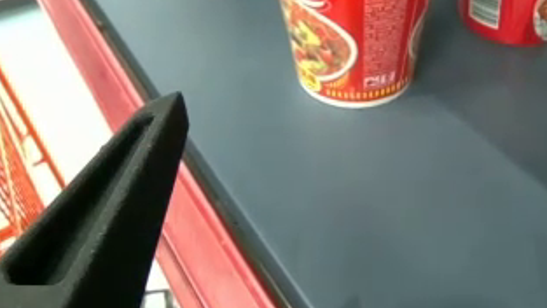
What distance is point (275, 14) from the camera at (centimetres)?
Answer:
38.2 centimeters
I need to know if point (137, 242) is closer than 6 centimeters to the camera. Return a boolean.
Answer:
false
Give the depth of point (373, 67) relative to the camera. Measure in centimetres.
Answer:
29.1 centimeters
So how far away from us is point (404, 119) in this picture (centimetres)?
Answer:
30.2 centimeters
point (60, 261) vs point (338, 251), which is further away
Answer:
point (338, 251)
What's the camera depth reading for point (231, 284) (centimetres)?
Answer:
26.2 centimeters
